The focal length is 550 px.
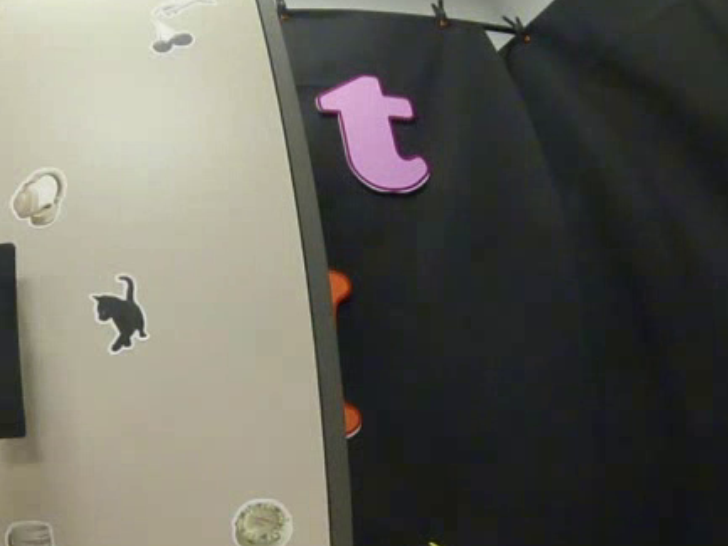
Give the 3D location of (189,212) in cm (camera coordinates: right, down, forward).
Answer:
(-12.4, -5.2, 37.4)

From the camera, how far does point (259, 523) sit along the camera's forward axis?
32.8 cm

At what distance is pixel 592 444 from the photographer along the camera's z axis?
0.88 m

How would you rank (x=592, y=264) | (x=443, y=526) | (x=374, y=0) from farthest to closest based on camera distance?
(x=374, y=0)
(x=592, y=264)
(x=443, y=526)

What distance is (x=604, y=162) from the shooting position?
0.94m

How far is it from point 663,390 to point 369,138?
0.71 m

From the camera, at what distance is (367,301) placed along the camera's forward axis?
2.800ft

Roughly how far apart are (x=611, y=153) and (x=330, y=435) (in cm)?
85.5

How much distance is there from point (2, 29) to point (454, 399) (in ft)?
2.74

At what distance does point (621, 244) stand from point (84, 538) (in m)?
0.94

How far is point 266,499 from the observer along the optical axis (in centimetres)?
33.3

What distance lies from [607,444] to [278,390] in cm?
76.0

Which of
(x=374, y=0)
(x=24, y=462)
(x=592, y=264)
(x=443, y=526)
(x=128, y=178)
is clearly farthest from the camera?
(x=374, y=0)

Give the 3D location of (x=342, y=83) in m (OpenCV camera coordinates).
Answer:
(-0.019, -0.415, 0.985)

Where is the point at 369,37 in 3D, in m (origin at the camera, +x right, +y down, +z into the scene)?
(0.047, -0.566, 1.051)

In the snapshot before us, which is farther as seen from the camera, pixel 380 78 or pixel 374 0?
pixel 374 0

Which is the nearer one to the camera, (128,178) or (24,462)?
(24,462)

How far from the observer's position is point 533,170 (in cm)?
102.3

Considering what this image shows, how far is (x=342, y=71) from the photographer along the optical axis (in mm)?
998

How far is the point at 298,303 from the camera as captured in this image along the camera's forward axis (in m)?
0.38

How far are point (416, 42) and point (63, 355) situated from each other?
1052mm

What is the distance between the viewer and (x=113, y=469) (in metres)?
0.31

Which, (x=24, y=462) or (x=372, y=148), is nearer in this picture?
(x=24, y=462)
